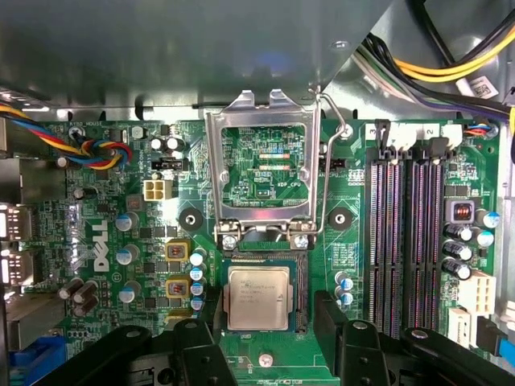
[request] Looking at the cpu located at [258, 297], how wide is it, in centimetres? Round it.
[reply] 3 centimetres
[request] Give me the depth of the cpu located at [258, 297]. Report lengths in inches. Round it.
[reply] 6 inches
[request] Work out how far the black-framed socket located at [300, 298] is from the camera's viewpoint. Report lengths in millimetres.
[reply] 161 millimetres
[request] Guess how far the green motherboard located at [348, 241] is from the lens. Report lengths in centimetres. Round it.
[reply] 16 centimetres
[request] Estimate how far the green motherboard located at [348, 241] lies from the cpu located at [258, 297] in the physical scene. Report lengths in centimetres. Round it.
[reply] 5 centimetres
